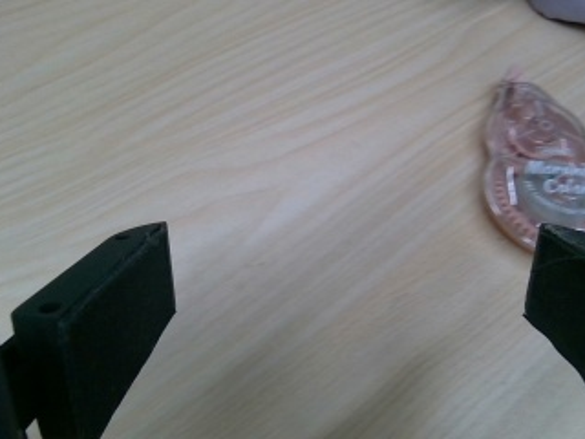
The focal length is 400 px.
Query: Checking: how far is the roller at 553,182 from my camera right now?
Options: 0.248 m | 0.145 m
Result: 0.145 m
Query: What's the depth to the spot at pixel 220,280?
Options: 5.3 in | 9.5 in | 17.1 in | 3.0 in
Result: 5.3 in
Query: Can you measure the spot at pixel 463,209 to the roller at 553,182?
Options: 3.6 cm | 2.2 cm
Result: 3.6 cm
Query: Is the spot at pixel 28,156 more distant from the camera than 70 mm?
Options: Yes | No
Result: Yes
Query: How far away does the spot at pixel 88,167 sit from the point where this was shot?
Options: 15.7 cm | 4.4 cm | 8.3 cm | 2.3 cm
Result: 15.7 cm
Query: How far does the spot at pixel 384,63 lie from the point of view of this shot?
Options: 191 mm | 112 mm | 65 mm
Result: 191 mm
